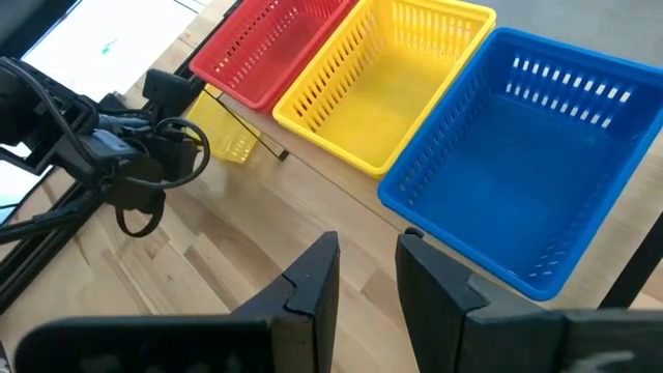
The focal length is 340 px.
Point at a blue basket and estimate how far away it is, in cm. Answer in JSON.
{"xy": [508, 176], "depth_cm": 25.1}
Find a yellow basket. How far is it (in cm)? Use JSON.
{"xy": [363, 96], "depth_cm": 31.5}
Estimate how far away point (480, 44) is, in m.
0.24
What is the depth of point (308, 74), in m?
0.28
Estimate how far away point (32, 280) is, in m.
0.59
